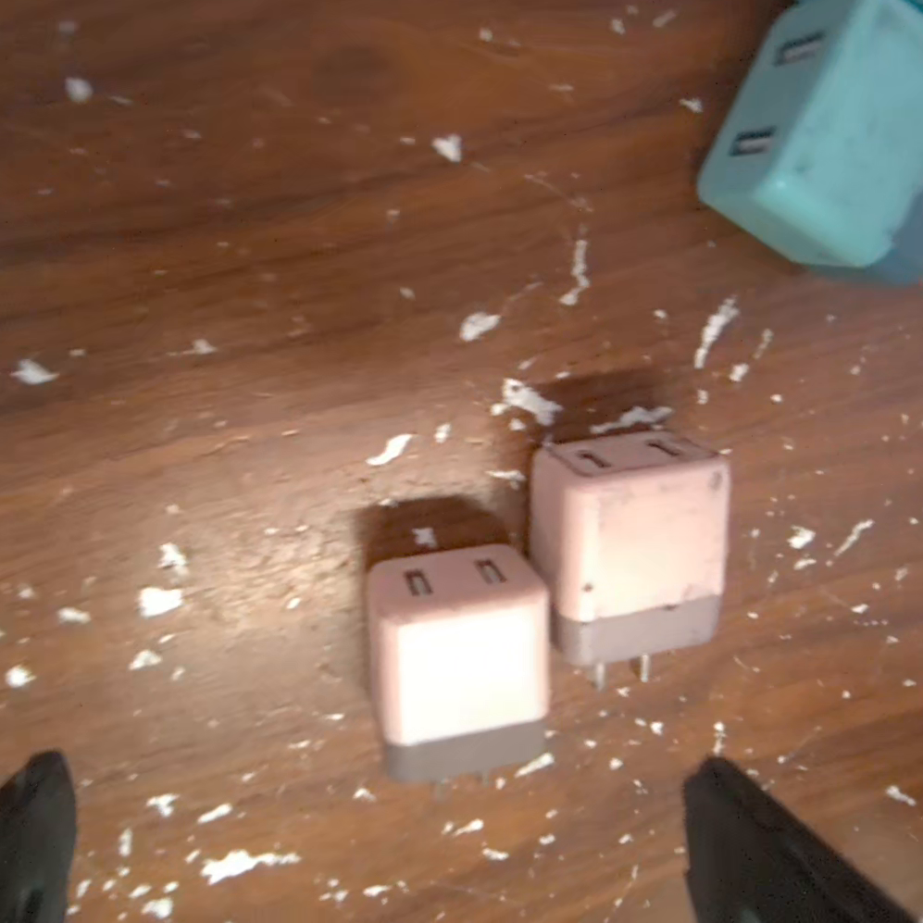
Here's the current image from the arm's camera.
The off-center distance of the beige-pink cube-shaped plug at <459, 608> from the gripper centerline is 2.0 centimetres to the right.
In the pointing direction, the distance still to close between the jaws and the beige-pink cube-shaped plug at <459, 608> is 4.2 centimetres.
